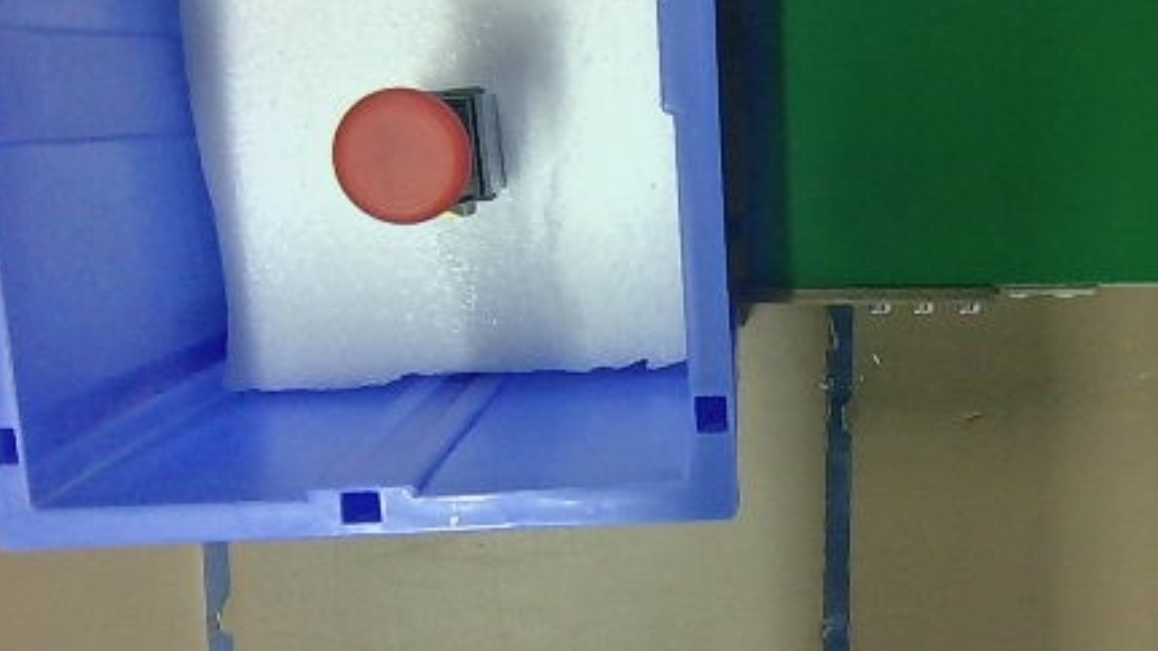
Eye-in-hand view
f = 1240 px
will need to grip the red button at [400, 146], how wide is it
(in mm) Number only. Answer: 38
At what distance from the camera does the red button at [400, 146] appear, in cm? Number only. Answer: 34
